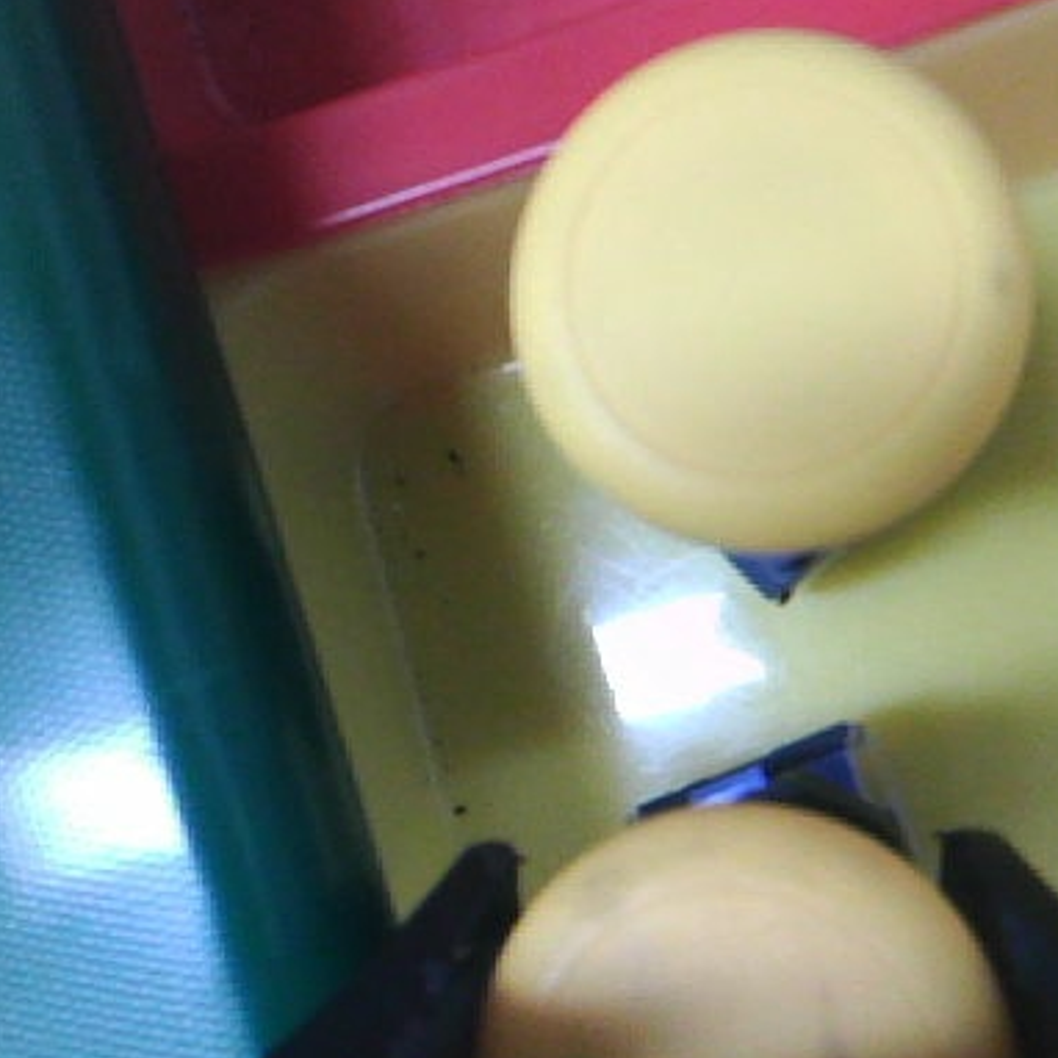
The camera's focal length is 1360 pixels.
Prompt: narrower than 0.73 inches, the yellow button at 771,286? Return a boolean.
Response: false

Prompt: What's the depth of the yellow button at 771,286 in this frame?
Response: 9.9 centimeters

